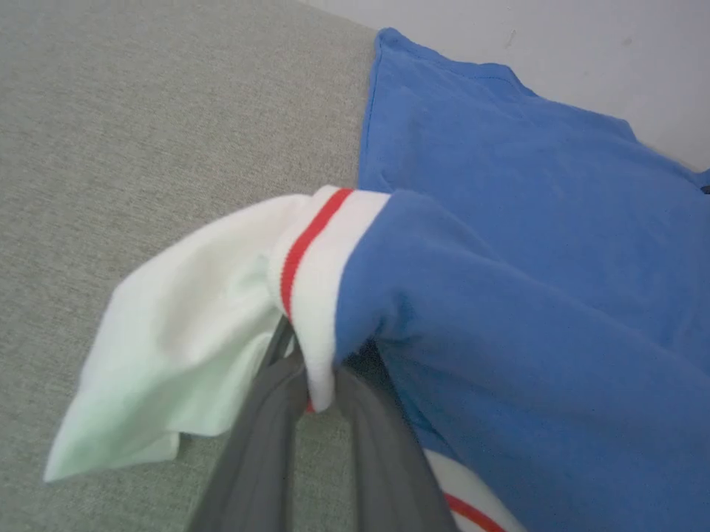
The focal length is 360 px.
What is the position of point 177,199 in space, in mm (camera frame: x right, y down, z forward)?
(-76, -29, 153)

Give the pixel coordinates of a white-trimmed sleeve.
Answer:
(322, 243)

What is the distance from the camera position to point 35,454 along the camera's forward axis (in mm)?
104

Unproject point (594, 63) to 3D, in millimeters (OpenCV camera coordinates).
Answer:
(303, -258, 464)

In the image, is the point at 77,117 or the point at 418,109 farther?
the point at 418,109

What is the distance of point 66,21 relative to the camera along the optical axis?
20.5 cm

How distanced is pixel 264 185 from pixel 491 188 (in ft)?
0.43

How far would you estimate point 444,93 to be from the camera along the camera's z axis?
25.9 cm

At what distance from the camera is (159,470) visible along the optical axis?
110mm

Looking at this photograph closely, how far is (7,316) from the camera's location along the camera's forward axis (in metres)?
0.12

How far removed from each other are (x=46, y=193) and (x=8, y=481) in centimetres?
10.5

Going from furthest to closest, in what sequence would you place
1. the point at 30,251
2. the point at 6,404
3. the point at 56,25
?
the point at 56,25
the point at 30,251
the point at 6,404

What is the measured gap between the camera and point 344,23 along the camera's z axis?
1.047ft

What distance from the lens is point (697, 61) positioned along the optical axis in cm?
43.9

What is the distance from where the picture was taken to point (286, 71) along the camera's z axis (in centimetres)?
22.8

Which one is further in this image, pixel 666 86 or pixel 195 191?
pixel 666 86

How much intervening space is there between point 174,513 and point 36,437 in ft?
0.16

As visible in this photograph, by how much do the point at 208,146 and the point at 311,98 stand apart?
0.249 ft
